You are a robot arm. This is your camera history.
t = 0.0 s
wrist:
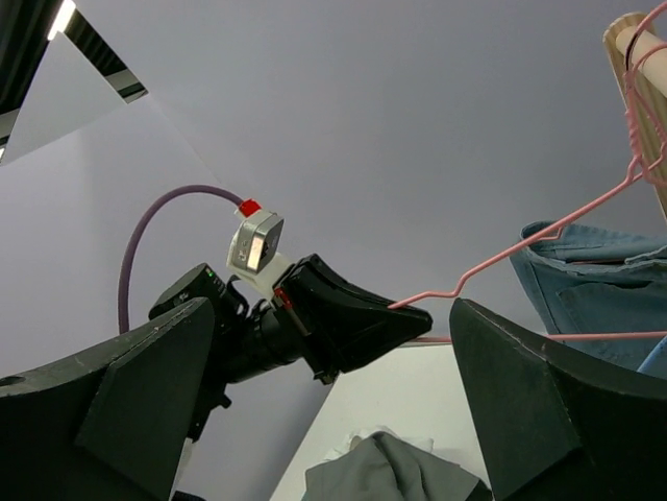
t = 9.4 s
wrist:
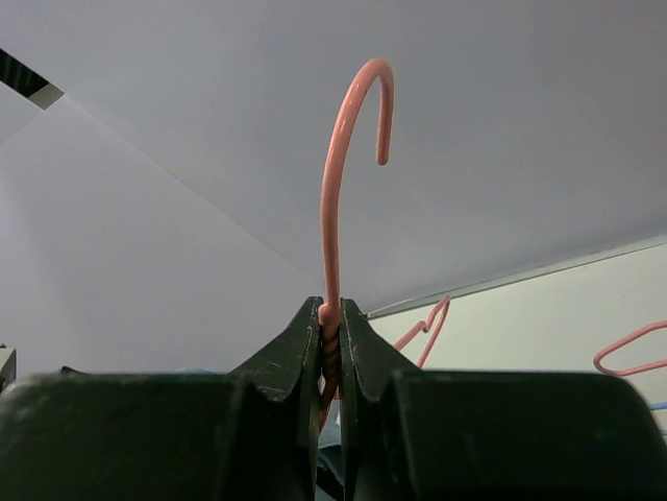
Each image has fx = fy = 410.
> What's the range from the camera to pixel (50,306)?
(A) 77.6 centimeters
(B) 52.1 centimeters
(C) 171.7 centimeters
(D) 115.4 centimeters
A
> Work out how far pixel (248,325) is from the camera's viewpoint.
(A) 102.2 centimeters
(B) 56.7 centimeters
A
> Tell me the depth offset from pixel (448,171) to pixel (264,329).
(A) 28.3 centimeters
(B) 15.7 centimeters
A
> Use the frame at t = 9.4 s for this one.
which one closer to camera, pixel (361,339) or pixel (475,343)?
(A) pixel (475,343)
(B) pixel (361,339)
B
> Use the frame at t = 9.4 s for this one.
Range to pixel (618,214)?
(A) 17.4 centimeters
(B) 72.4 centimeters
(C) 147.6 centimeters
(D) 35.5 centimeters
B
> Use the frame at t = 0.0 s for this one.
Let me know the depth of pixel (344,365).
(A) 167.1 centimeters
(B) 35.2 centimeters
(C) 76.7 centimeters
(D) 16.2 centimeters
B
